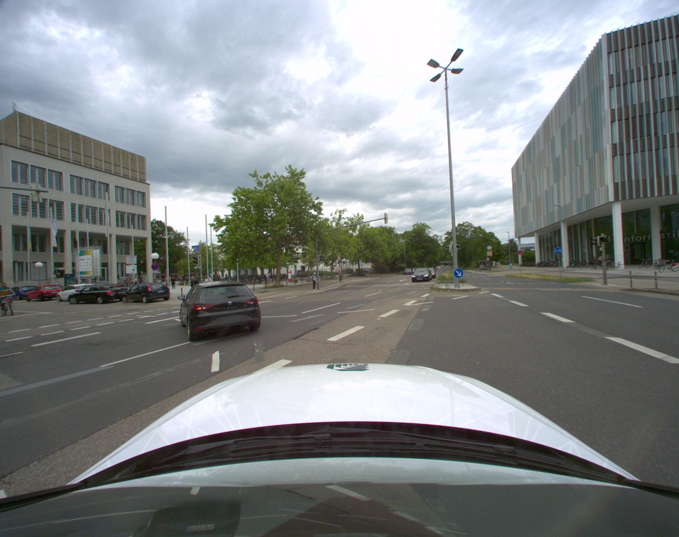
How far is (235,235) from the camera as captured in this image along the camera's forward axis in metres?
22.7

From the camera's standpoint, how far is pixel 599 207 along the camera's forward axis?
109ft

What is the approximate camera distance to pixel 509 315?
7.58m

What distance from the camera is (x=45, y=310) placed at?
1688 centimetres

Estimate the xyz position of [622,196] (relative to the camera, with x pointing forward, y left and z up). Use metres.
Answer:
(29.86, -32.72, 8.14)

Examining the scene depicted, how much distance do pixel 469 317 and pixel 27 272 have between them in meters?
58.0

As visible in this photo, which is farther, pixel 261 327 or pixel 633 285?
pixel 633 285

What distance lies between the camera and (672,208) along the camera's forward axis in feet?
120

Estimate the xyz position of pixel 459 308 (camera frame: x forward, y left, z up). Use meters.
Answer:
(9.35, -4.24, -1.49)

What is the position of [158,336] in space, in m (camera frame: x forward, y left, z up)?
(7.32, 5.34, -1.98)

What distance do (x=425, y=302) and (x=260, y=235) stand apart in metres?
17.4

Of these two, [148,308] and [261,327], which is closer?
[261,327]

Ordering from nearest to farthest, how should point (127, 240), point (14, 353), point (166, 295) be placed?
point (14, 353) → point (166, 295) → point (127, 240)

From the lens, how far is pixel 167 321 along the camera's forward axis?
380 inches

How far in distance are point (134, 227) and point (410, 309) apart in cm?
5466

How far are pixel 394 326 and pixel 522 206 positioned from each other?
75.2 meters

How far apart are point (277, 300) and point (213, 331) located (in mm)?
10870

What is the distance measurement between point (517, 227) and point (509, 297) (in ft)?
236

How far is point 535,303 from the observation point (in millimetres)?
9924

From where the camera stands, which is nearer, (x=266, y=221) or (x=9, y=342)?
(x=9, y=342)

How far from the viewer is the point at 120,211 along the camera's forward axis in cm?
4354

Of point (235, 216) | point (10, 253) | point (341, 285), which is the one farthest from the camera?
point (10, 253)

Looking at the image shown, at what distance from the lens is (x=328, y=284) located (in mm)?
28677
